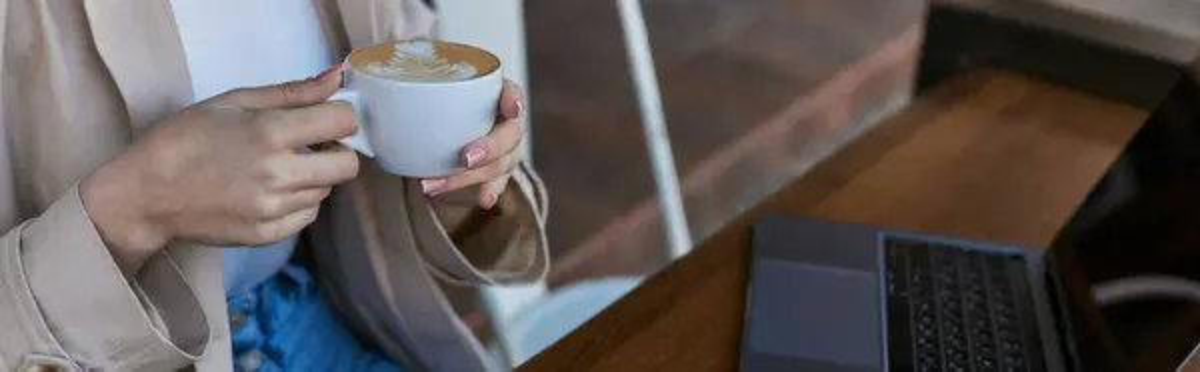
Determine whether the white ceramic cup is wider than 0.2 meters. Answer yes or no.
no
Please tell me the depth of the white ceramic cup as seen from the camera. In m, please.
It's 1.073 meters away.
